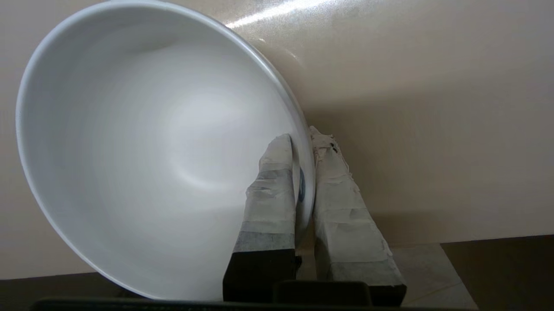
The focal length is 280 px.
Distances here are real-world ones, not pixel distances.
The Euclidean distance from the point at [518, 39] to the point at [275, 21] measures 0.10 meters.
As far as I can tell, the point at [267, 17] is 0.13 meters from the camera.
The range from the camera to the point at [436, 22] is 0.12 meters.
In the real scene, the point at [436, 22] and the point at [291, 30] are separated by 0.06 meters, point to point.
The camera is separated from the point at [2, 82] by 0.17 meters.
